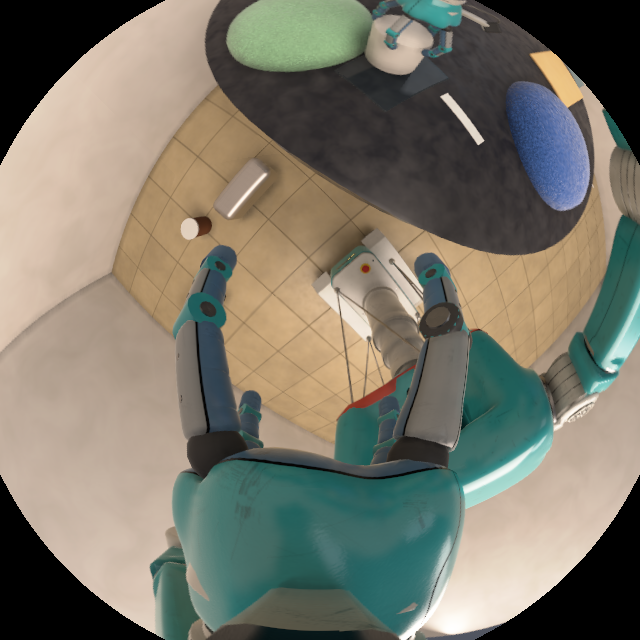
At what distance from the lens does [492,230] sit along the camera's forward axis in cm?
32.7

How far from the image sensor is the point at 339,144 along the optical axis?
0.916 feet

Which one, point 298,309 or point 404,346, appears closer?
point 404,346

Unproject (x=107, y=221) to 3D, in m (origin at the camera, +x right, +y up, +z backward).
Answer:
(-1.335, 0.619, -0.760)

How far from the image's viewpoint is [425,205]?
1.061 feet

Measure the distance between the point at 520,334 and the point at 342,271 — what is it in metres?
1.77

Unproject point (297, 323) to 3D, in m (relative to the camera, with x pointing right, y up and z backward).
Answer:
(-0.139, -0.022, -1.318)

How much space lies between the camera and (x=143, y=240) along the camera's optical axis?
1038 mm

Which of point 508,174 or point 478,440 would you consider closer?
point 478,440

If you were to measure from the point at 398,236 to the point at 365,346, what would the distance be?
0.73 meters

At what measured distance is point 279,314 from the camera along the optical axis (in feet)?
4.24

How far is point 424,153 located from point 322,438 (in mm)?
2319

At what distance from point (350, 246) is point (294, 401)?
1291 mm

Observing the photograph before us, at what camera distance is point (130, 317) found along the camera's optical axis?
3.792ft

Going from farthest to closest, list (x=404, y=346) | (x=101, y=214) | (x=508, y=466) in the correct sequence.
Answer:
(x=101, y=214)
(x=404, y=346)
(x=508, y=466)

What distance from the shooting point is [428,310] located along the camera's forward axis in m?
0.07

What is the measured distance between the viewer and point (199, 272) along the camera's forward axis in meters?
0.07

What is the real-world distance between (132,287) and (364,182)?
5.864ft

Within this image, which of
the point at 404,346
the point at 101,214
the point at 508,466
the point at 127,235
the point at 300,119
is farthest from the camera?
the point at 127,235

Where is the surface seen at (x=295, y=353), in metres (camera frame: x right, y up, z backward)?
(-0.166, -0.228, -1.436)

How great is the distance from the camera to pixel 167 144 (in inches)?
28.99

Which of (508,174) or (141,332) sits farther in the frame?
(141,332)

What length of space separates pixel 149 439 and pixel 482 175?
1743mm
